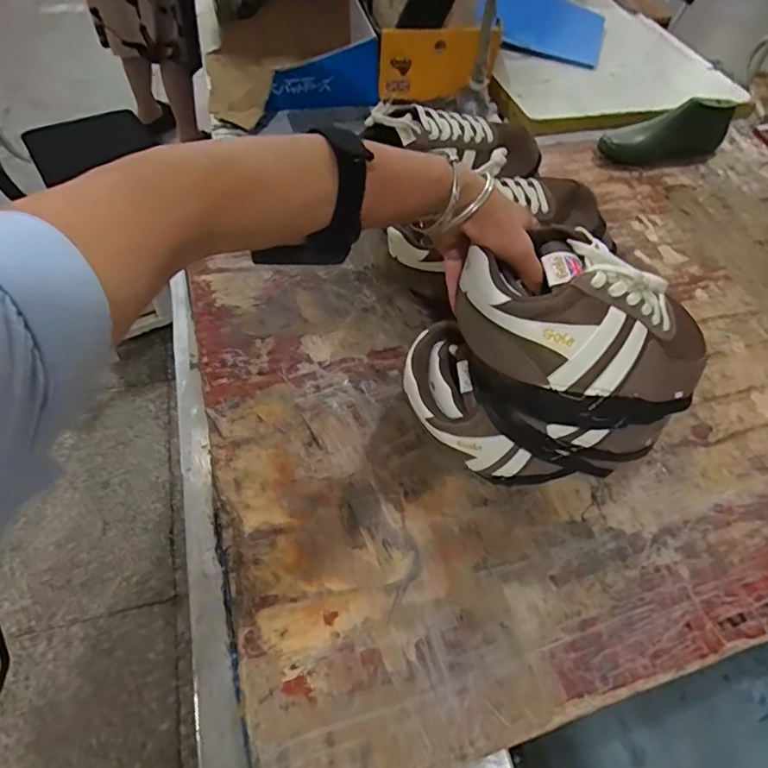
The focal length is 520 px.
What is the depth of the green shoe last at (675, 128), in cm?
88.7
